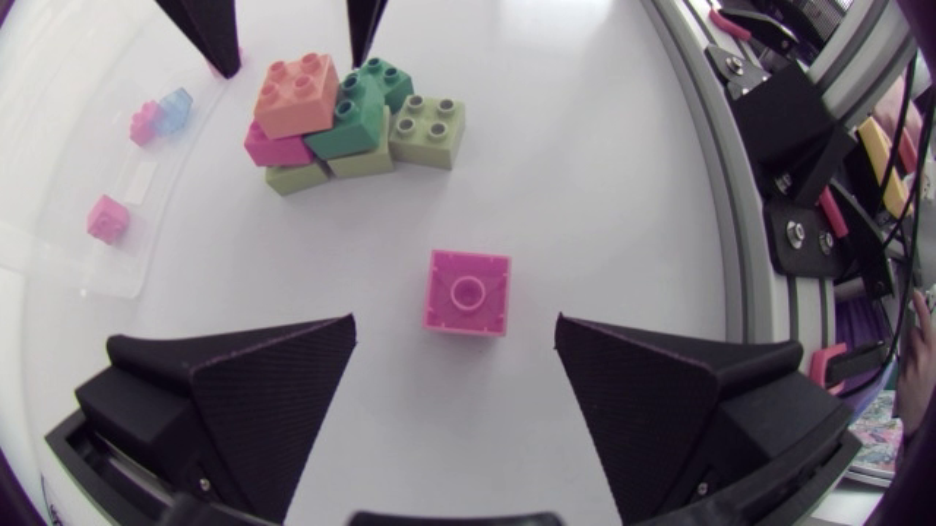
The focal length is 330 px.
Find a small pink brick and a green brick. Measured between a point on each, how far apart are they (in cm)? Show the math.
Small pink brick: at (284, 152), depth ≈ 13.9 cm
Green brick: at (427, 130), depth ≈ 15.1 cm
Offset across the image ≈ 6.9 cm
Depth offset = 15.1 - 13.9 = 1.2 cm
Straight-line distance = √(offset across the image² + depth offset²) = √(6.9² + 1.2²) = 7.0 cm
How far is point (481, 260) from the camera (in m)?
0.127
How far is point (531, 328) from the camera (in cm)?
14.1
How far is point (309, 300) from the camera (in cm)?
14.9
